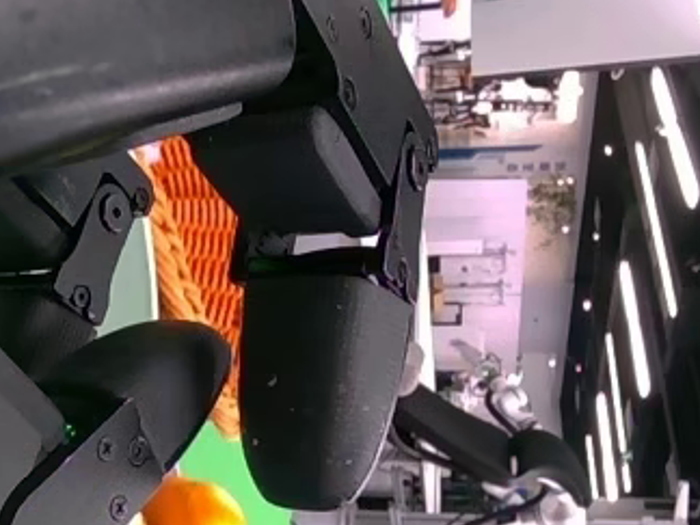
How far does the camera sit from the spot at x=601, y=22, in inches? 53.6 inches.
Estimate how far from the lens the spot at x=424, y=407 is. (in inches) 85.1 inches.
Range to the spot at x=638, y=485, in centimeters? 672.6 centimeters.
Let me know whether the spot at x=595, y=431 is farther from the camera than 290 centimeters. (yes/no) Yes.
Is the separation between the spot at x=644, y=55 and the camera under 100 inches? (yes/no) Yes.
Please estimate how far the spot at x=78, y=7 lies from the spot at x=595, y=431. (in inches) 277.8 inches.
